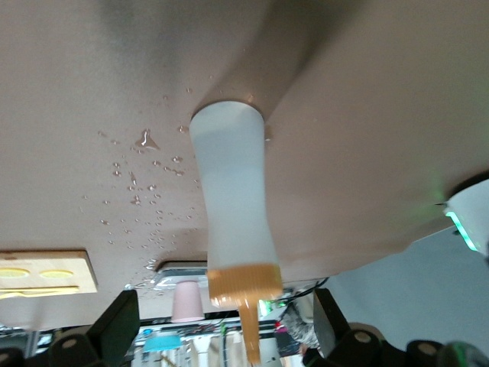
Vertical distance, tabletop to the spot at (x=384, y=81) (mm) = 0
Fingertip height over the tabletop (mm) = 160
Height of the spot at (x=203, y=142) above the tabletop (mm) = 26
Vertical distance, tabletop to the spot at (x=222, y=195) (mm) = 80
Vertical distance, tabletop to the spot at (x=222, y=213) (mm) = 95
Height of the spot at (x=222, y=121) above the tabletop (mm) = 15
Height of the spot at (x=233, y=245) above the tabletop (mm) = 123
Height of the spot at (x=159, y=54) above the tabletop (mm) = 0
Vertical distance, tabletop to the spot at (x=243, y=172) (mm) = 65
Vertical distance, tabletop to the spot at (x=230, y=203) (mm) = 88
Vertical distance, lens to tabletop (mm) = 185
